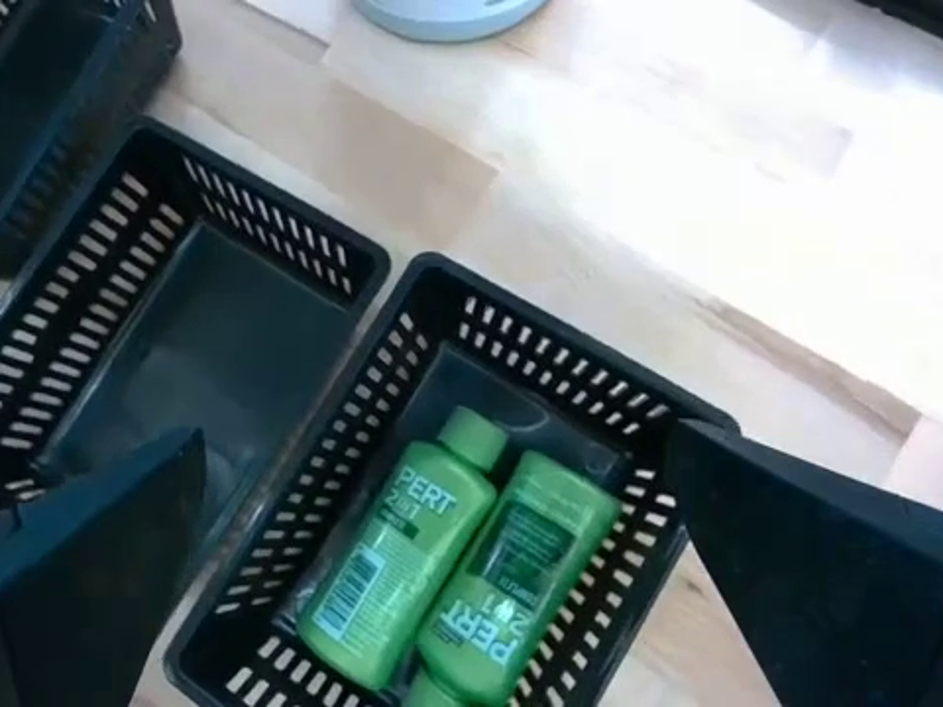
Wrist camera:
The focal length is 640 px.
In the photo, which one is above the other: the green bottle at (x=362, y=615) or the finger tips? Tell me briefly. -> In the photo, the finger tips are above the green bottle at (x=362, y=615).
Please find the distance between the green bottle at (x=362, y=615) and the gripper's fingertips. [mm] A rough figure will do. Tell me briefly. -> The fingertips are 122 millimeters from the green bottle at (x=362, y=615).
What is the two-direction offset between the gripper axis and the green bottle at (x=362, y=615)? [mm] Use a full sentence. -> It's 20 millimeters left and 99 millimeters down in the gripper's frame.
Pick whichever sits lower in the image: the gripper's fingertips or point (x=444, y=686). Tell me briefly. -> In the image, point (x=444, y=686) appears lower than the gripper's fingertips.
